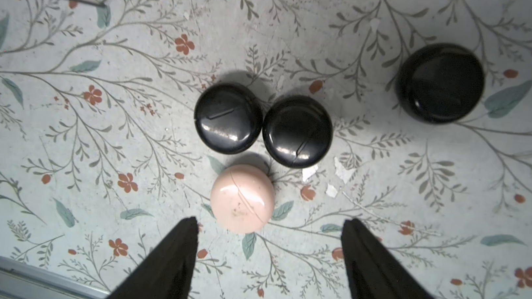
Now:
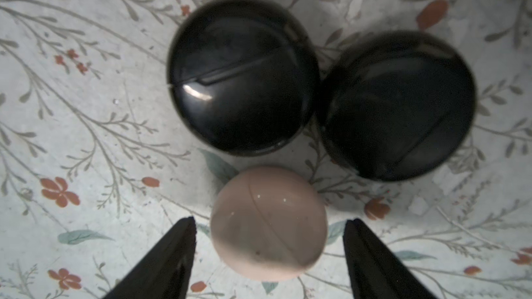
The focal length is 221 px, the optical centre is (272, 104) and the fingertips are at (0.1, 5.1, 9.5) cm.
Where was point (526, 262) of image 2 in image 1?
[408, 233]
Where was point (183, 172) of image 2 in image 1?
[197, 169]
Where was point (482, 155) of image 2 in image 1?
[359, 158]
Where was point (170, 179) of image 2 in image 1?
[190, 173]
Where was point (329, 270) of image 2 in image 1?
[285, 240]
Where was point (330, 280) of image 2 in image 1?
[286, 247]
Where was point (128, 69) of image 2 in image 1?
[174, 113]
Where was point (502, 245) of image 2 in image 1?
[389, 219]
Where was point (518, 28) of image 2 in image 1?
[357, 92]
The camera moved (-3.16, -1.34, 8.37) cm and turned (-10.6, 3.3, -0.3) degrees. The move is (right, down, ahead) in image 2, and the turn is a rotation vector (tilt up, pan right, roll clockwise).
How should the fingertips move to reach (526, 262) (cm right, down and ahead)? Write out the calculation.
Same point in image 1: (408, 233)
Lens distortion: small
Without the rotation = (408, 233) rotated by (10.6, -3.3, 0.3) degrees = (380, 181)
Disparity in x = 380 − 526 = -146 px
Pixels from centre = 380 − 272 = 108 px
Depth = (focal length × move right − pixels from centre × move ahead) ÷ disparity = (221 × (-3.16) − 108 × 8.37) ÷ (-146) = (-698.36 − 903.96) ÷ (-146) = -1602.32 ÷ (-146) = 11.0 cm
Right of the camera ≈ 12.7 cm
Down from the camera ≈ 7.4 cm
From the fingertips = (right, down, depth) − fingertips = (12.7, 7.4, 11.0) − (0.1, 5.1, 9.5) = (12.6, 2.3, 1.5) cm
Between the fingers? no
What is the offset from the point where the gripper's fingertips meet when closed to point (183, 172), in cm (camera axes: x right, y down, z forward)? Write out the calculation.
Same point in image 1: (197, 169)
Lens distortion: small
Without the rotation = (197, 169) rotated by (10.6, -3.3, 0.3) degrees = (185, 127)
Disparity in y = 127 − 172 = -45 px
Pixels from centre = 127 − 104 = 23 px
Depth = (focal length × move down − pixels from centre × move ahead) ÷ disparity = (221 × (-1.34) − 23 × 8.37) ÷ (-45) = (-296.14 − 192.51) ÷ (-45) = -488.65 ÷ (-45) = 10.9 cm
Right of the camera ≈ -4.4 cm
Down from the camera ≈ 3.1 cm
From the fingertips = (right, down, depth) − fingertips = (-4.4, 3.1, 10.9) − (0.1, 5.1, 9.5) = (-4.5, -2.0, 1.4) cm
Between the fingers? no
